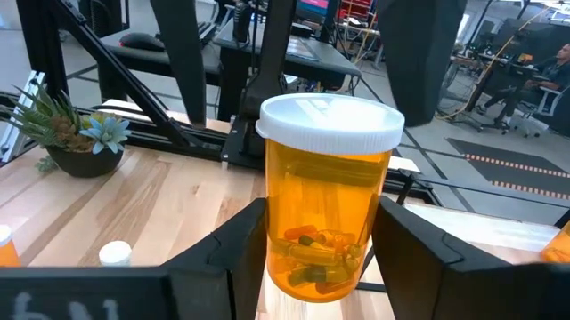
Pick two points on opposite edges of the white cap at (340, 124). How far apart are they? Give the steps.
Physical span ≈ 4.2 cm
Edges: (260, 117), (402, 130)
Span in pixels = √((402 − 260)² + (130 − 117)²) = 143 px
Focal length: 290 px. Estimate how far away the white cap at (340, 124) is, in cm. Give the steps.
Depth = focal length × physical span / span in pixels = 290 × 4.2 / 143 = 8.5 cm
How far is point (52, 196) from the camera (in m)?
0.393
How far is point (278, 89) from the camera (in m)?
0.465
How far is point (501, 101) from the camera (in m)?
4.037
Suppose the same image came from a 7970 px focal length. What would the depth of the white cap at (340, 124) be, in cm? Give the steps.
Depth = focal length × physical span / span in pixels = 7970 × 4.2 / 143 = 234.1 cm
